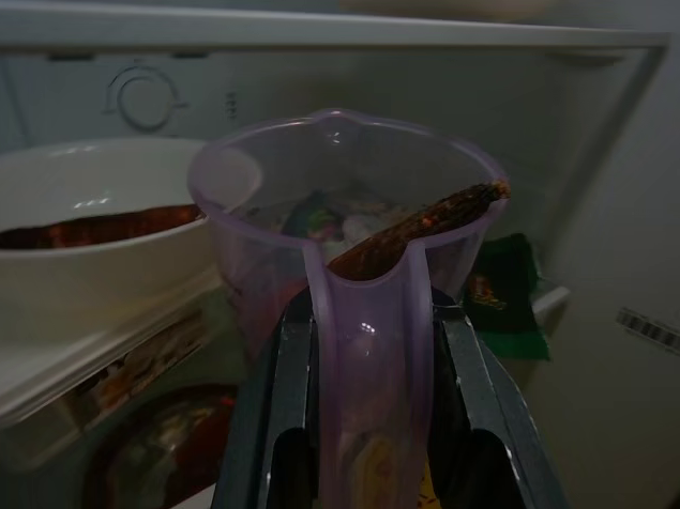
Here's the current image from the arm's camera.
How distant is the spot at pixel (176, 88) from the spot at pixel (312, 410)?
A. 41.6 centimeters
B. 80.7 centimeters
A.

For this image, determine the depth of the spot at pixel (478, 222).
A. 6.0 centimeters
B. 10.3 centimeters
B.

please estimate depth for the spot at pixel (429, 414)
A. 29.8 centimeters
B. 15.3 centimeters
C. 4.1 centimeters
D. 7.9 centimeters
D.

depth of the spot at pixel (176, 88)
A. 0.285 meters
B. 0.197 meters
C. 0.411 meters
C.

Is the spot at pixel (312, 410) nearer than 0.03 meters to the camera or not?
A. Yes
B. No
B.

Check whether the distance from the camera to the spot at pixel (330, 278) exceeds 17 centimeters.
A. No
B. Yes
A.

